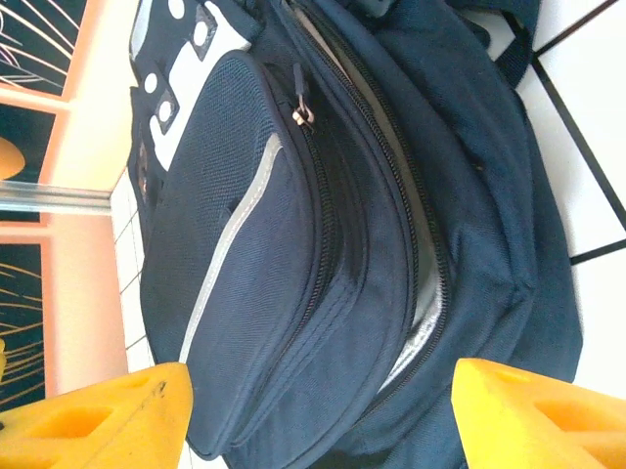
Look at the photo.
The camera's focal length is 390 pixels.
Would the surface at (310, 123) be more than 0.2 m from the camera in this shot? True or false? false
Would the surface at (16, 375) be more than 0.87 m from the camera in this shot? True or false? false
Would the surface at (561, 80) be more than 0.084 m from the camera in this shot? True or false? true
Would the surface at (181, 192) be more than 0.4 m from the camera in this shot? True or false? false
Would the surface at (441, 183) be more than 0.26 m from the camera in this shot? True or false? false
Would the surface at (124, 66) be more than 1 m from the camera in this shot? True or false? false
